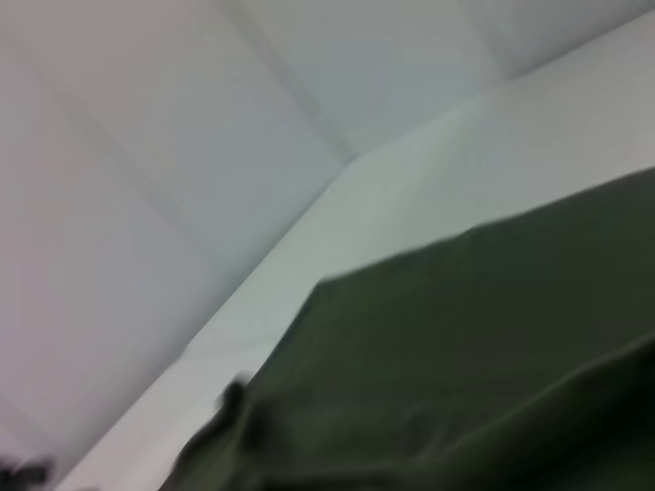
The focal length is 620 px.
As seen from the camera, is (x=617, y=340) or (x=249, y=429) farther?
(x=249, y=429)

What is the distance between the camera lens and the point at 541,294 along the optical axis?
1.513 ft

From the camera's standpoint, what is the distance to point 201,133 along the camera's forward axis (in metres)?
1.145

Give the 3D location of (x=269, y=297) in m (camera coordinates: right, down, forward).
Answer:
(-0.096, 0.076, 0.925)

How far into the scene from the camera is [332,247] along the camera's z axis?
932 mm

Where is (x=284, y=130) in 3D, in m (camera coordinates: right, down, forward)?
(-0.103, -0.239, 1.275)

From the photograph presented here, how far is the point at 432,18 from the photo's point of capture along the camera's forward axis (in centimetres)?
102.6

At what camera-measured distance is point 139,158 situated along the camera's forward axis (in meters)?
1.054

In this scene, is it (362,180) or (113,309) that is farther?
(362,180)

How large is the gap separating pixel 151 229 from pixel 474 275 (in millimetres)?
648

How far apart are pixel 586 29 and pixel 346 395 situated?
71.3 centimetres

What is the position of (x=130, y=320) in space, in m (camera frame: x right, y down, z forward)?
(-0.319, 0.117, 0.978)

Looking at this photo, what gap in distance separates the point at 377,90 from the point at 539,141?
487 mm

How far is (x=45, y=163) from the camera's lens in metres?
0.950

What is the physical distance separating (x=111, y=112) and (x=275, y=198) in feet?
1.124

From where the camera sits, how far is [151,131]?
108.1 cm

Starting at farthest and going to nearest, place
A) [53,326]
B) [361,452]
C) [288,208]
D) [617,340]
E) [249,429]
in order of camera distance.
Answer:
1. [288,208]
2. [53,326]
3. [249,429]
4. [361,452]
5. [617,340]

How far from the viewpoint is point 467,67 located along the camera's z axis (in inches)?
41.55

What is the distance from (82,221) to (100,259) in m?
0.064

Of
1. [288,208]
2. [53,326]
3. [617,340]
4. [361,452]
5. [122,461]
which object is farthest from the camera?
[288,208]

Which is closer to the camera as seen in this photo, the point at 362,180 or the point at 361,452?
the point at 361,452

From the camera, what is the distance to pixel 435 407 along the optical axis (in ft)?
1.410

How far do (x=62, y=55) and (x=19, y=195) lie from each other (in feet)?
0.832
